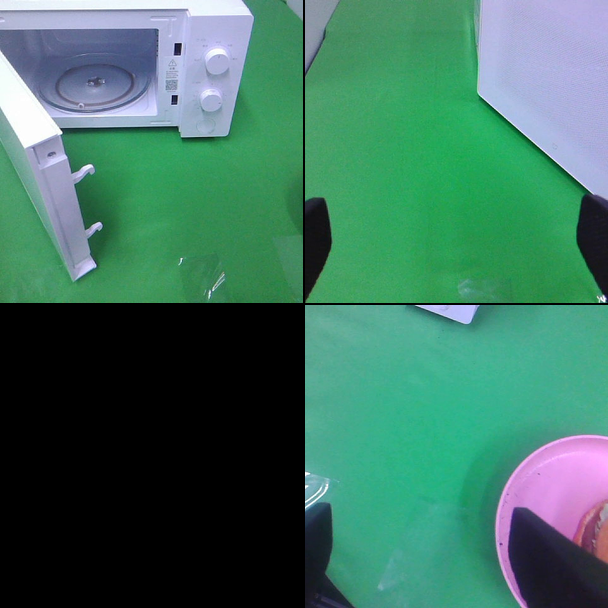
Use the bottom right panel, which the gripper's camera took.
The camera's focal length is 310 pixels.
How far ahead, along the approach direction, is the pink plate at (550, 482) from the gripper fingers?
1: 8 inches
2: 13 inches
1
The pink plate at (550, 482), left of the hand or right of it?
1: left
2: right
2
